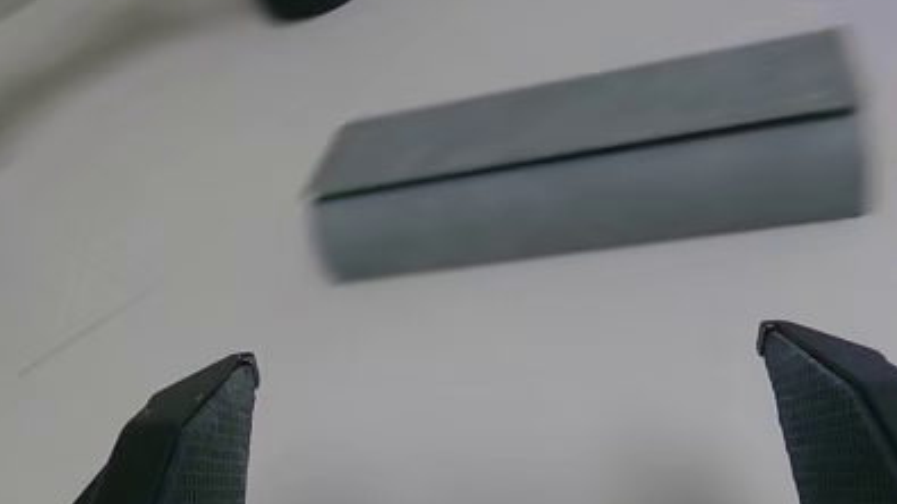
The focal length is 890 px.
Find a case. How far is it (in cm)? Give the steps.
Position in the image: (591, 180)
Edge pixels: (307, 196), (858, 121)
Size in the image = sqrt((858 - 307)^2 + (196 - 121)^2) = 556 px
Actual size ≈ 15.0 cm
Depth = focal length * actual size / size in the image = 890 * 15.0 / 556 = 24.0 cm
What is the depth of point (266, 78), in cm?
42.0
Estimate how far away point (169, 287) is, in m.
0.311
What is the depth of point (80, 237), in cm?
35.6
